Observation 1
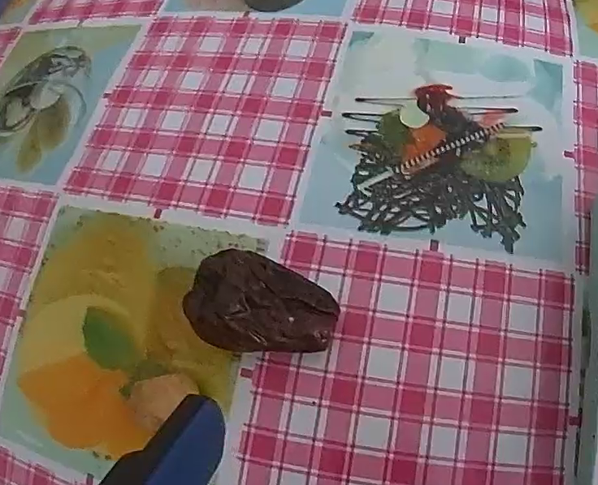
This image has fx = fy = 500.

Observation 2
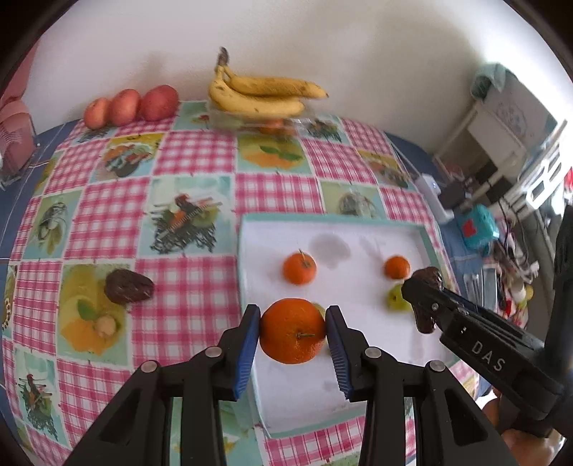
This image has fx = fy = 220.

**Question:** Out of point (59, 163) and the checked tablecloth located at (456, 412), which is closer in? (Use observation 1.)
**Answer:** Of point (59, 163) and the checked tablecloth located at (456, 412), nearest the camera position is the checked tablecloth located at (456, 412).

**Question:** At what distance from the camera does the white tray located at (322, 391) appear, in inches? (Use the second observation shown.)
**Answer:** The distance from the camera to the white tray located at (322, 391) is 7.8 inches.

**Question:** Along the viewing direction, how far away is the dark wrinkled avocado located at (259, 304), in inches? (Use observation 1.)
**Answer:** The dark wrinkled avocado located at (259, 304) lies at roughly 6.7 inches from the camera.

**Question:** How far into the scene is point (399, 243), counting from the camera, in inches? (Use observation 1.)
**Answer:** The range from the camera to point (399, 243) is 7.9 inches.

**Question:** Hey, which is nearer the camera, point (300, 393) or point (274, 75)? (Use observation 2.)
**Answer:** Between point (300, 393) and point (274, 75), the one that comes first in depth is point (300, 393).

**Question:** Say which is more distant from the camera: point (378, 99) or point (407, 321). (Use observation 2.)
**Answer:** Of point (378, 99) and point (407, 321), the camera is farther from point (378, 99).

